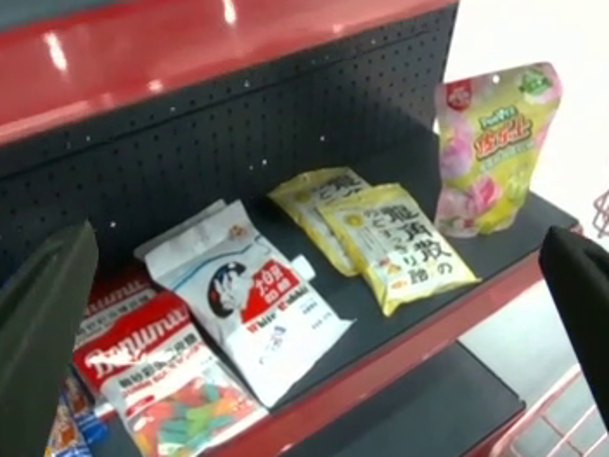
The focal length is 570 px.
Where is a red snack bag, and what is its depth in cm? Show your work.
Pixel: (147, 364)
Opposite edges: (121, 317), (210, 448)
Apparent span = √((210 - 121)² + (448 - 317)²) = 158 px
Real span ≈ 16.3 cm
Distance from the camera = focal length · real span / apparent span = 570 · 16.3 / 158 = 58.8 cm
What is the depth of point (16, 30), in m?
0.227
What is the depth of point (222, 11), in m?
0.263
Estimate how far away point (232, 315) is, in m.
0.597
